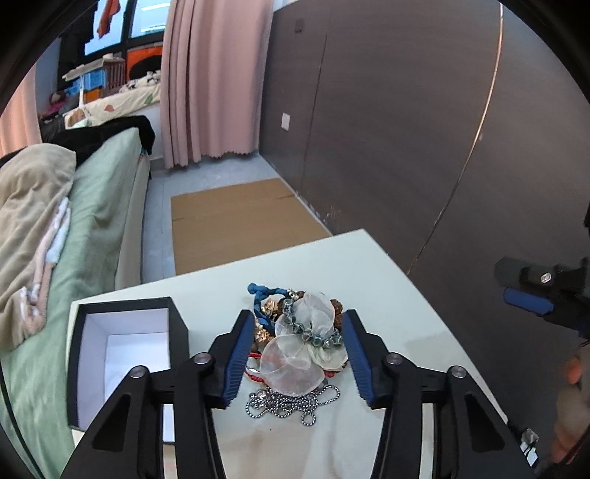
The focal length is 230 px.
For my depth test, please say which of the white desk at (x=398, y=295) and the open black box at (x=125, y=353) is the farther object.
I'd go with the white desk.

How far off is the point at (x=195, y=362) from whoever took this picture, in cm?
About 7.2 cm from the camera.

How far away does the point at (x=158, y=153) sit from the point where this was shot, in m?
Maybe 1.142 m.

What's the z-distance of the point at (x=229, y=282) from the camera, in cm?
It's roughly 23.7 cm from the lens.

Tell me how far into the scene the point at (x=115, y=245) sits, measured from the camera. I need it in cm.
40.8 cm.

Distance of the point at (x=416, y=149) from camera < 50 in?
yep

